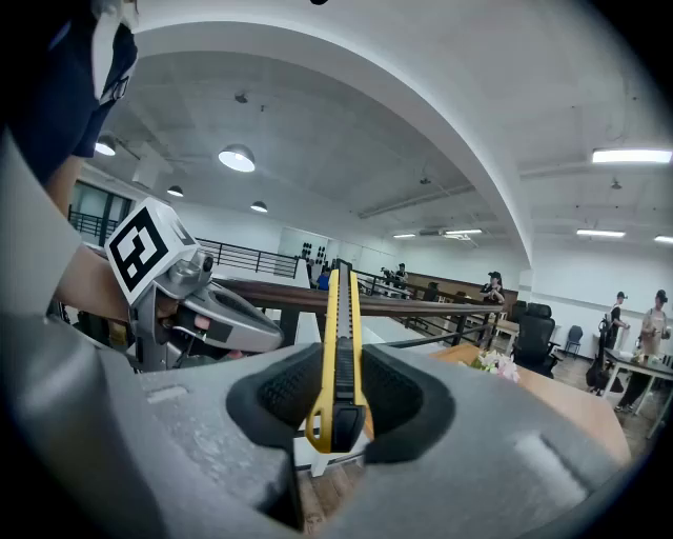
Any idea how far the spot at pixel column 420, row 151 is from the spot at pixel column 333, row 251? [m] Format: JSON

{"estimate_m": 4.43}

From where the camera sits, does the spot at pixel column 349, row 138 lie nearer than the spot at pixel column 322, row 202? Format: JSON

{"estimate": true}

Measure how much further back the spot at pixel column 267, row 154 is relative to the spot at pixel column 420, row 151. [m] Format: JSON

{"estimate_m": 0.90}

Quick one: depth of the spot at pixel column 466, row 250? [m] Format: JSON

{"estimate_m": 4.88}

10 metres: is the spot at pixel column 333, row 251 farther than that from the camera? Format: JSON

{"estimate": false}

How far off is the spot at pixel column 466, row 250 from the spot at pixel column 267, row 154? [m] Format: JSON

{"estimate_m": 7.02}

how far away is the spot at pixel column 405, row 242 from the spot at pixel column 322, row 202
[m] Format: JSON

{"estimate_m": 3.86}

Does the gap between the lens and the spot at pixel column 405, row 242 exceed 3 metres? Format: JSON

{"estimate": true}

